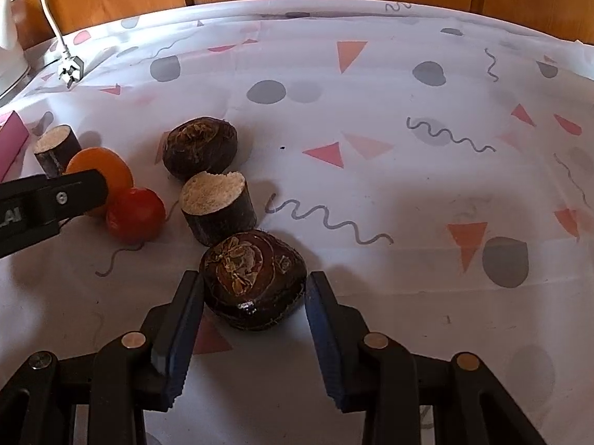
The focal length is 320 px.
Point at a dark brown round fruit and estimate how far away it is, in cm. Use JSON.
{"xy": [253, 281], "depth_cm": 11.7}
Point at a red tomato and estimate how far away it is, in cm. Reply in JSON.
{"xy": [135, 213], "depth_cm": 15.0}
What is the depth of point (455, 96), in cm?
21.1
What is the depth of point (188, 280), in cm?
11.0
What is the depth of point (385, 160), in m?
0.18
